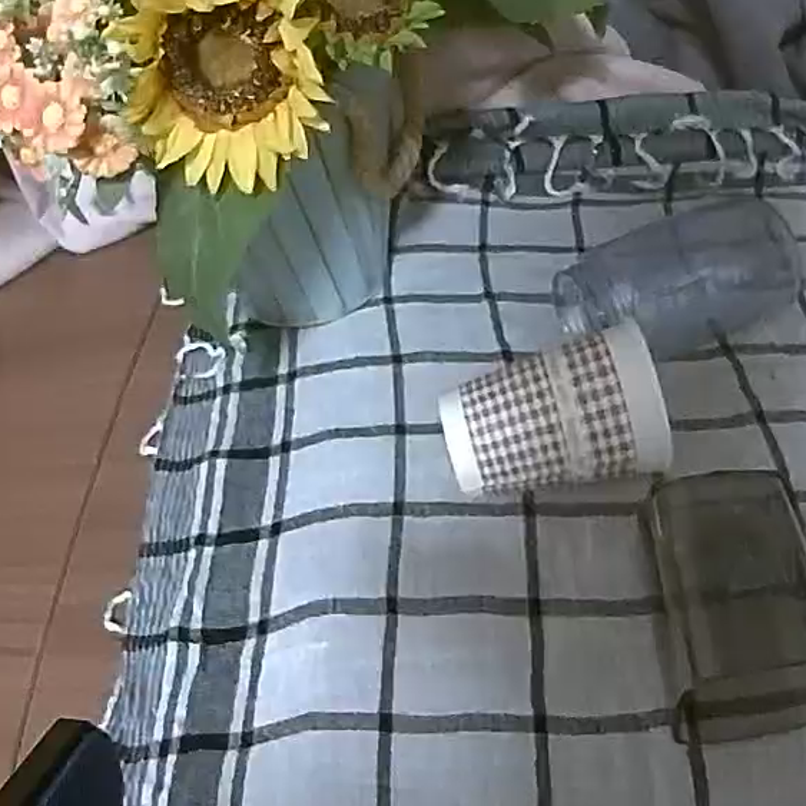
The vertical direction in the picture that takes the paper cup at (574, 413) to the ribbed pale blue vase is up.
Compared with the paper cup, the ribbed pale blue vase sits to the left in the photo.
